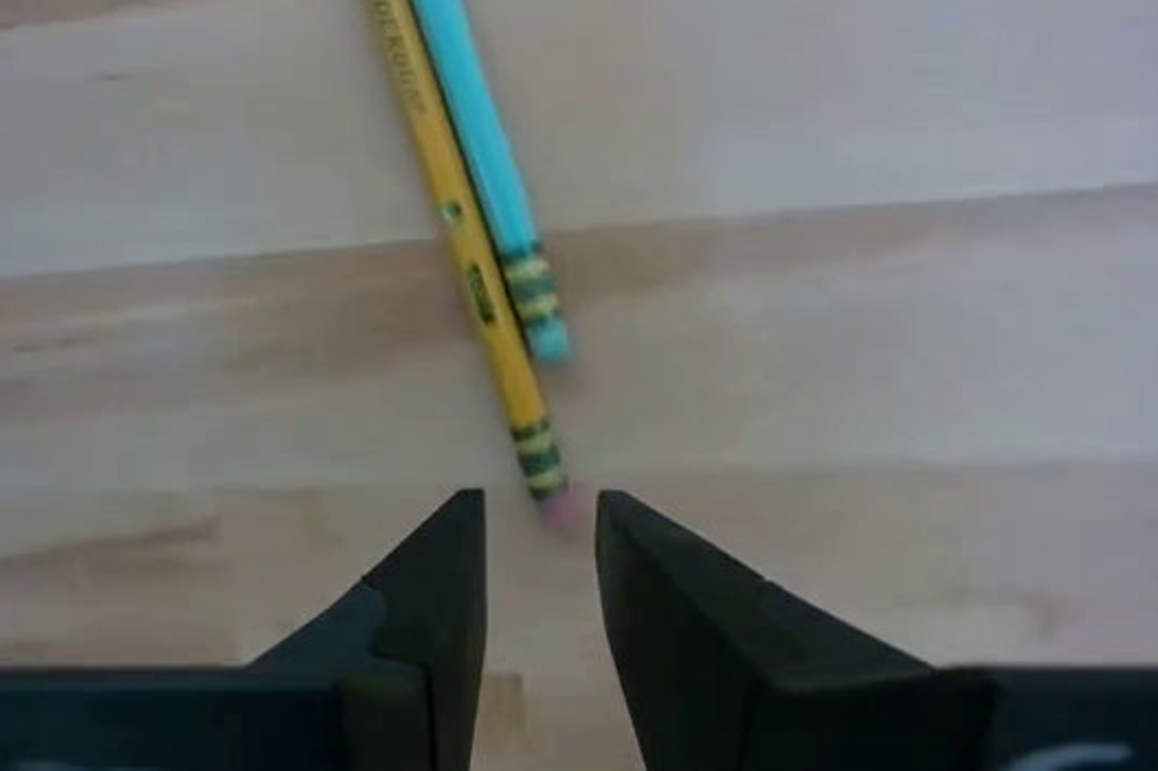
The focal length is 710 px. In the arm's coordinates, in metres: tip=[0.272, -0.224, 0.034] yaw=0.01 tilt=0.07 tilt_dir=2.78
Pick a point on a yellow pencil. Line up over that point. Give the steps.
Yellow pencil: at (550, 486)
Spot straight below the gripper: (540, 467)
Offset right in the image ≈ 0.002 m
Offset up in the image ≈ -0.003 m
Image right, in the arm's axes = (cos(yaw), sin(yaw)) = (cos(0.01), sin(0.01)) = (1.000, 0.010)
Image up, in the arm's axes = (-sin(yaw), cos(yaw)) = (-0.010, 1.000)
Move = offset right × image right + offset up × image up = 0.002 × (1.000, 0.010) + (-0.003) × (-0.010, 1.000) = (0.002, -0.003) m
New position = tip + move = (0.272, -0.224) + (0.002, -0.003) = (0.274, -0.227) m
Distance to move = √(0.002² + (-0.003)²) = 0.004 m
Lined up already (within 0.02 m)? 0.004 < 0.02, so yes
